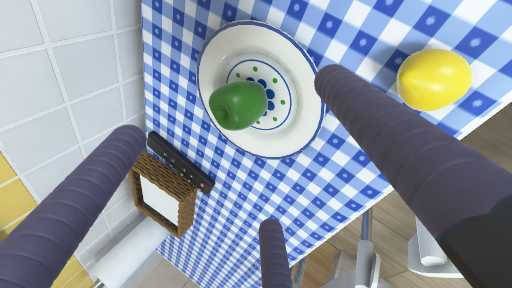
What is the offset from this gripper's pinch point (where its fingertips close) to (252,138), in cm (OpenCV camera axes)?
(0.1, -1.5, 26.4)

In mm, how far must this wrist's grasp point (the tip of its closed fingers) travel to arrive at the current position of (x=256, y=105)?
178

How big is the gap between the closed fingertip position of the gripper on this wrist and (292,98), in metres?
0.213

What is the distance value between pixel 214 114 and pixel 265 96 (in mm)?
75

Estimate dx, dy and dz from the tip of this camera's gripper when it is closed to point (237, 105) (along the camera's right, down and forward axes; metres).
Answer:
(-0.016, -0.053, 0.154)

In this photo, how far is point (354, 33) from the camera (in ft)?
0.858

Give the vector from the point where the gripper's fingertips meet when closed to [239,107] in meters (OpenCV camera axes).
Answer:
(-0.014, -0.051, 0.155)

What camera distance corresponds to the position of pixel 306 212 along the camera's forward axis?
1.497ft

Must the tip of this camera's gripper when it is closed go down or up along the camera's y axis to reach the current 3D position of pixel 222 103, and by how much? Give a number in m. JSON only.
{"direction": "up", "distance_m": 0.056}

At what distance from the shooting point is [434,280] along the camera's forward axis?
1369 millimetres

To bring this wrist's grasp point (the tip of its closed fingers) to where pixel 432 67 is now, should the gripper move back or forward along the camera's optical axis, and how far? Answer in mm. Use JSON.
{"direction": "forward", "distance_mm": 63}

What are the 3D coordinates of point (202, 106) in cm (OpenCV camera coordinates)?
(-10.0, -7.0, 44.4)

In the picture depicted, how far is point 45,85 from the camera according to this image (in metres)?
0.344

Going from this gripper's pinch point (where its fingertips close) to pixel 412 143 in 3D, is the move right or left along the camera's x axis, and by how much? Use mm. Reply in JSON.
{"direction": "right", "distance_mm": 41}

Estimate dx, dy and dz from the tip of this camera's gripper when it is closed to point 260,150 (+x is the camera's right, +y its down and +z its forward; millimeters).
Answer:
(15, 6, 266)

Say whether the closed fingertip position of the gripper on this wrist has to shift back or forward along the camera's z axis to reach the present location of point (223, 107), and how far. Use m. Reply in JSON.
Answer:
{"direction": "forward", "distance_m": 0.165}

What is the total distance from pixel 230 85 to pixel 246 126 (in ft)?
0.187

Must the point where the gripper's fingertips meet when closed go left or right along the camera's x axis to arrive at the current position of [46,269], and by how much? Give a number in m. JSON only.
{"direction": "left", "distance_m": 0.048}

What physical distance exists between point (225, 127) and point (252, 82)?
72 mm

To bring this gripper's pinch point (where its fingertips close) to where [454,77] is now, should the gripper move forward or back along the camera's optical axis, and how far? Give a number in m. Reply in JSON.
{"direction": "forward", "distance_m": 0.059}
